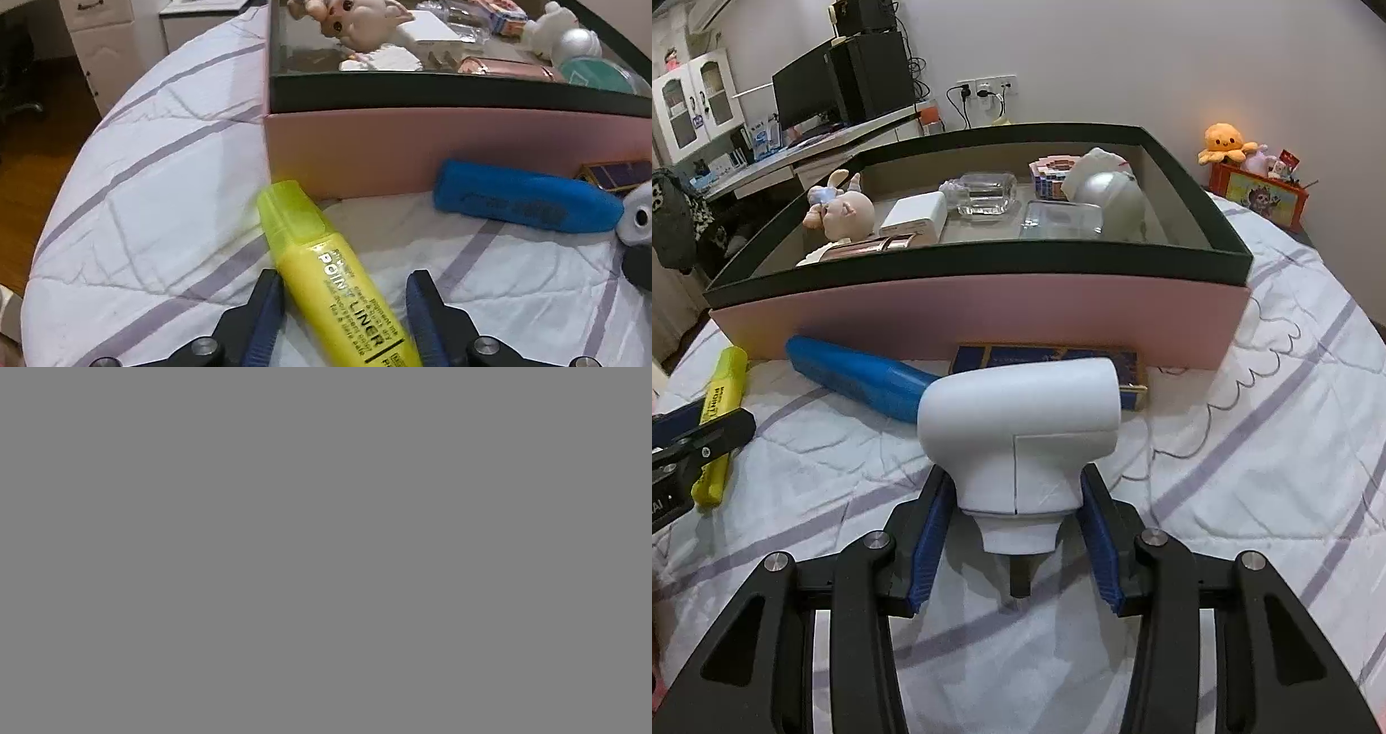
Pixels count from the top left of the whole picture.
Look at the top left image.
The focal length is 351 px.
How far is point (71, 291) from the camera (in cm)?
10.3
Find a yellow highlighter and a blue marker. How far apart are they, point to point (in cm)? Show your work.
Yellow highlighter: pixel (350, 322), depth ≈ 9.8 cm
Blue marker: pixel (527, 199), depth ≈ 13.2 cm
Gap across the image ≈ 8.2 cm
Depth gap = 13.2 − 9.8 = 3.4 cm
Distance = √(gap across the image² + depth gap²) = √(8.2² + 3.4²) = 8.9 cm
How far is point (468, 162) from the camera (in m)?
0.14
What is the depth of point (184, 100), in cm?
18.0
